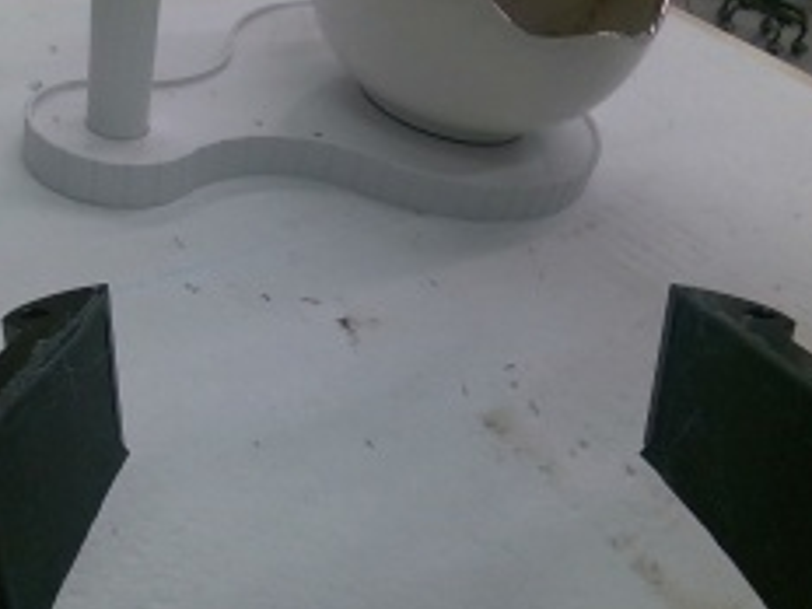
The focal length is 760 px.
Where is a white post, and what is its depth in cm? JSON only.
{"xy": [120, 110], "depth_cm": 24.3}
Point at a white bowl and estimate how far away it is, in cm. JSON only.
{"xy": [474, 78], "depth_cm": 26.0}
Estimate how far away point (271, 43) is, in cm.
33.6
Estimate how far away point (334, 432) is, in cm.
19.5
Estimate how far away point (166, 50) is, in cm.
30.8
